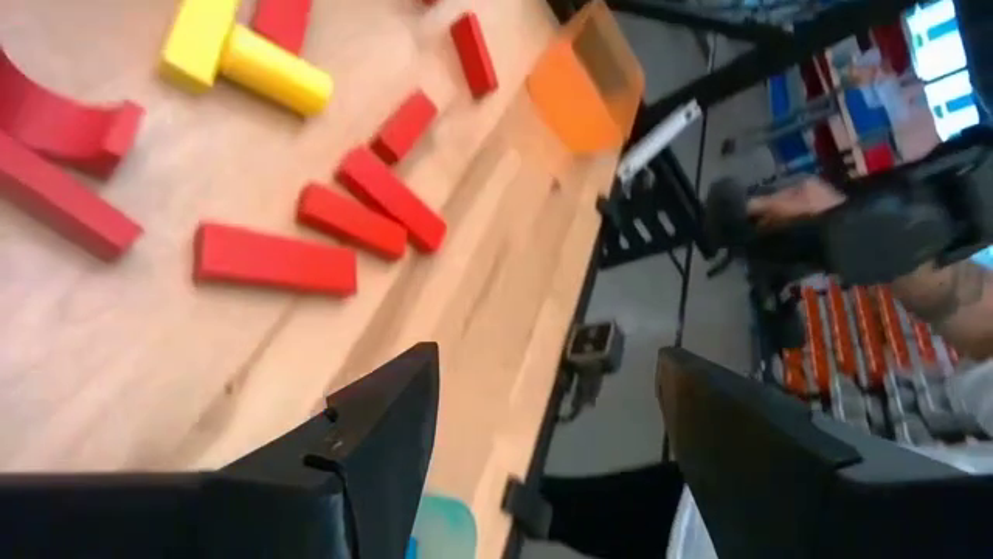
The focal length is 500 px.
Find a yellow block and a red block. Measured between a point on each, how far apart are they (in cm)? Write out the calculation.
Yellow block: pixel (267, 69), depth ~ 29.6 cm
Red block: pixel (250, 256), depth ~ 27.0 cm
Offset across the image ~ 11.3 cm
Depth offset = 29.6 - 27.0 = 2.6 cm
Distance = sqrt(offset across the image**2 + depth offset**2) = sqrt(11.3**2 + 2.6**2) = 11.6 cm
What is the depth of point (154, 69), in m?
0.269
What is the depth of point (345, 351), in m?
0.314
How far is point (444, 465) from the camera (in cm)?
35.0
